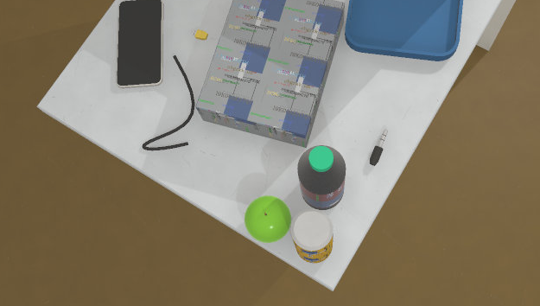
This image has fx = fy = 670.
(1) Estimate how far from the lens the spot at (124, 42) is.
Solution: It's 1070 mm away.
(2) does the spot at (411, 169) exceed 900 mm in distance from the camera
Solution: Yes
(3) Please tell me the depth of the bottle at (321, 176) as seen from the camera.
Solution: The camera is 842 mm from the bottle at (321, 176).
